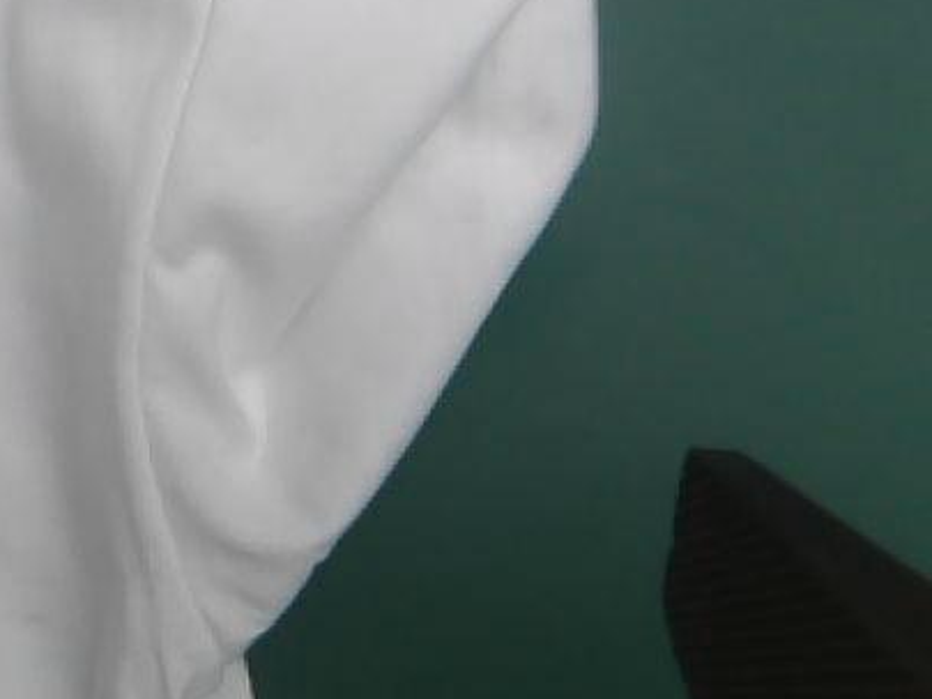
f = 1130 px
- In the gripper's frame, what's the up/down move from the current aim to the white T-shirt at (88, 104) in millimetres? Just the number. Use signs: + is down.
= -24
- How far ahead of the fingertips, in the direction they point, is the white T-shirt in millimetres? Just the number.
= 87
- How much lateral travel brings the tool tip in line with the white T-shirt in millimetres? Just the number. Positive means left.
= +39
